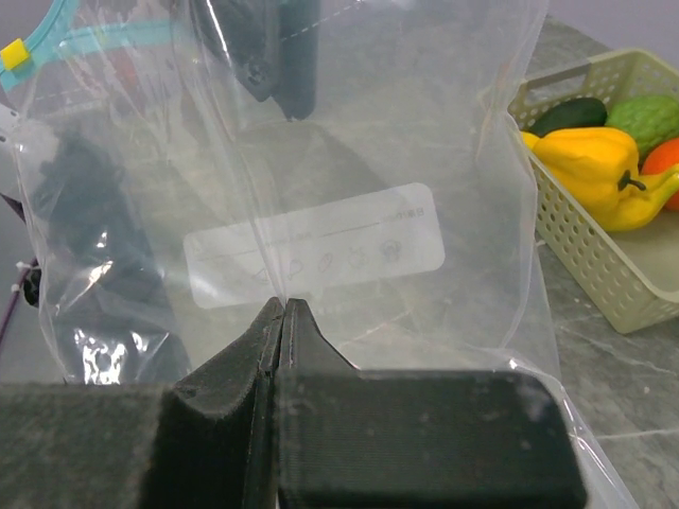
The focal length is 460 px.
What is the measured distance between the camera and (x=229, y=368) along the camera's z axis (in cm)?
8.6

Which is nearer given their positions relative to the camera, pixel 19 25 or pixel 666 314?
pixel 666 314

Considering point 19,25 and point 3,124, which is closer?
point 3,124

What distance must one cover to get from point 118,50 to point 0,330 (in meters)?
0.464

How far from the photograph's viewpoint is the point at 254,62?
0.153m

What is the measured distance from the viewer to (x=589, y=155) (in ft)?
1.423

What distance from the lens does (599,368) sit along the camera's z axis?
0.421m

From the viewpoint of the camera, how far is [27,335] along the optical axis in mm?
470

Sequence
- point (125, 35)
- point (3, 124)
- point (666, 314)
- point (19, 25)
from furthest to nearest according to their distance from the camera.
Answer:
point (19, 25), point (666, 314), point (3, 124), point (125, 35)

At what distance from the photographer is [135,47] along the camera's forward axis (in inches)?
5.88

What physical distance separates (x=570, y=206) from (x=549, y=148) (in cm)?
6.5

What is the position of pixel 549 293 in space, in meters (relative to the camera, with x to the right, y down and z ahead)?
(0.205, 0.038, 0.466)

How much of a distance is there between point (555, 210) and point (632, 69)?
0.241 meters

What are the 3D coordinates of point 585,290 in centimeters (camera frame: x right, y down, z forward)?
(23.4, 3.4, 45.7)

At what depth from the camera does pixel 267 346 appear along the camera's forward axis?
100 mm

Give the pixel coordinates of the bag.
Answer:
[359,127]

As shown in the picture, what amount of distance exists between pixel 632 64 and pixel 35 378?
2.440 ft

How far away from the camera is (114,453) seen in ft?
0.098
